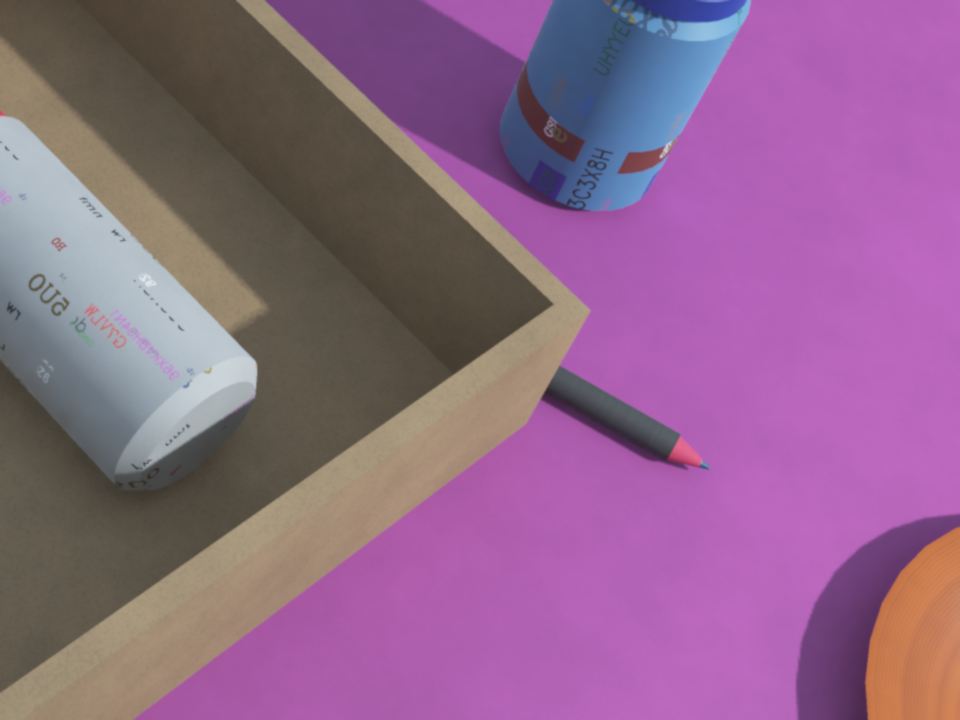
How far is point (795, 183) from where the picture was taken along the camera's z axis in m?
0.825

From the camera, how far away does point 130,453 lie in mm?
588

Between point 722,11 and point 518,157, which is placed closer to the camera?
point 722,11

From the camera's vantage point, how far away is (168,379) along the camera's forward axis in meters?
0.585

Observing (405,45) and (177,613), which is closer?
(177,613)

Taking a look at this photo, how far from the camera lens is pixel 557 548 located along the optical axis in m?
0.670

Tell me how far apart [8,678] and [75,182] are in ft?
0.566

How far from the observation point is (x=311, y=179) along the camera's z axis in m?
0.702

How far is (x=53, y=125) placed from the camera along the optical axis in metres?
0.712

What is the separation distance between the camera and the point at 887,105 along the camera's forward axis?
87.8cm

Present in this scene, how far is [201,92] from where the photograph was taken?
724 mm

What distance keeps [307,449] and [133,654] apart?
0.146 meters

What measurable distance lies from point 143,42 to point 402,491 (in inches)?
9.19

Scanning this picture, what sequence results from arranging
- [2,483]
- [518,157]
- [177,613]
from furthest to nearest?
[518,157]
[2,483]
[177,613]

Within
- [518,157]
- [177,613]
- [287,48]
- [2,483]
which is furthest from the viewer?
[518,157]

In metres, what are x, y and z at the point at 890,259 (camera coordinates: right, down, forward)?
(0.186, -0.046, 0.815)

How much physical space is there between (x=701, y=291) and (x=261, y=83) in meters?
0.209

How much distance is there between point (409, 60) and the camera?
0.798m

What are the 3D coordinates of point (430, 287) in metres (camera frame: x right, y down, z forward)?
(-0.019, -0.028, 0.683)

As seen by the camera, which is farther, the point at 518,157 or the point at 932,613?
the point at 518,157

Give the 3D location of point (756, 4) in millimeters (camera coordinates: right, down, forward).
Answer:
(138, -177, 893)

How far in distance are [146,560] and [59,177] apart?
13.6 cm

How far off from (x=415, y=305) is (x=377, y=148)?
6.6 cm
